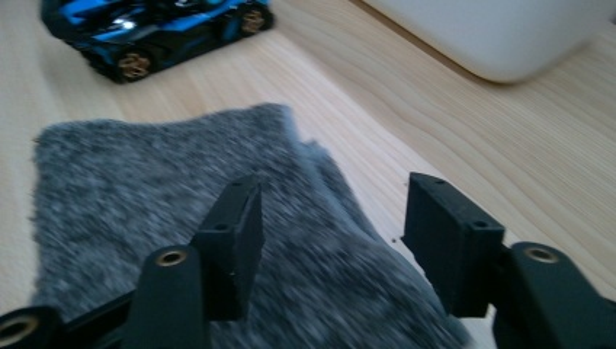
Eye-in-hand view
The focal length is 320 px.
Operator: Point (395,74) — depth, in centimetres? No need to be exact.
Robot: approximately 23 centimetres
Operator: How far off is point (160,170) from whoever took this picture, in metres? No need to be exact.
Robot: approximately 0.16 metres
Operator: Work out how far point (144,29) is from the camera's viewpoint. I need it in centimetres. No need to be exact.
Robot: approximately 19 centimetres
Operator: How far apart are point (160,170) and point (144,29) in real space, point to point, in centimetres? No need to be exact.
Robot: approximately 10 centimetres
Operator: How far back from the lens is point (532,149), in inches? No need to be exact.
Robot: approximately 8 inches
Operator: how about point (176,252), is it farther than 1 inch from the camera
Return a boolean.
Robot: true
